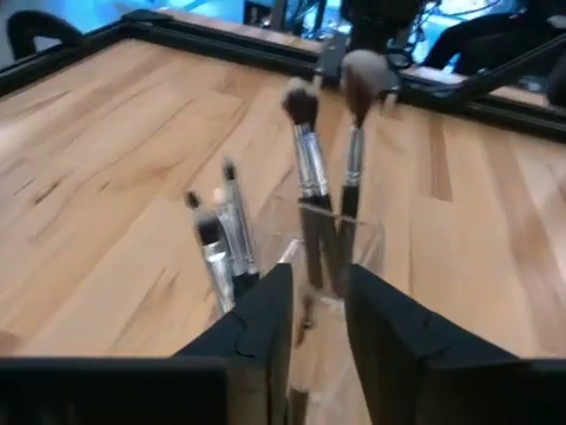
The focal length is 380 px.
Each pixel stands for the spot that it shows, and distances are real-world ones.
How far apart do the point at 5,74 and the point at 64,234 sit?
0.870 feet

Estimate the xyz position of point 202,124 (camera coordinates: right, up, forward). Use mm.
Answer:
(-91, 99, 431)

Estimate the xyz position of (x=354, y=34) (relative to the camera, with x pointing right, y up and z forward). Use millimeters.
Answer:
(96, 240, 517)

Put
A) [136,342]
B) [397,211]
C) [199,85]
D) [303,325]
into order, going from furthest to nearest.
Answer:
[199,85] > [397,211] > [303,325] > [136,342]

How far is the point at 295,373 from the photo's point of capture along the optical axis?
22.7 cm

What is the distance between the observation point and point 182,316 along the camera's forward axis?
246 millimetres

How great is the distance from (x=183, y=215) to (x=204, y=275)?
0.066 meters

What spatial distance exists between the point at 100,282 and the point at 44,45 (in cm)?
43.1

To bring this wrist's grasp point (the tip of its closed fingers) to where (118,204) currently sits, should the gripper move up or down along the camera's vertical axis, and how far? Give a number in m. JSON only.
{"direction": "up", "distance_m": 0.026}

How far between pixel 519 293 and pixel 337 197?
17.0cm

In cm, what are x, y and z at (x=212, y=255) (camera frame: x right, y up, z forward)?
(-2.9, -1.8, 15.7)

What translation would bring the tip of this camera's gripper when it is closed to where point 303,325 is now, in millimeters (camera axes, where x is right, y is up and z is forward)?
(3, -55, 143)

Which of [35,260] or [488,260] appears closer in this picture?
[35,260]

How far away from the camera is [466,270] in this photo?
0.313m

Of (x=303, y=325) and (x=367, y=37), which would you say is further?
(x=367, y=37)

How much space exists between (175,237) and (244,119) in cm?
20.7

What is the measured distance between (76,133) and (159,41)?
28.2 cm

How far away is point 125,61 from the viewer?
1.744 ft

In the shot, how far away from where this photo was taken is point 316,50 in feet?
2.041

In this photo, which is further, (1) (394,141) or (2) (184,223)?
(1) (394,141)

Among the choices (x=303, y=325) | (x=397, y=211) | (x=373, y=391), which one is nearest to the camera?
(x=373, y=391)

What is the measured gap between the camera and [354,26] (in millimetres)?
510

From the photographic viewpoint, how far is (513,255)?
336mm

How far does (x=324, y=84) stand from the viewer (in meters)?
0.551

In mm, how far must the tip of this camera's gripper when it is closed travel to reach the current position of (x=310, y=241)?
147

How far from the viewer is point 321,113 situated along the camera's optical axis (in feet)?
1.616

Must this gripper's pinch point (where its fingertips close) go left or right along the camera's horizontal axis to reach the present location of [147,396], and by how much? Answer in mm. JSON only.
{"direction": "left", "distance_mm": 24}
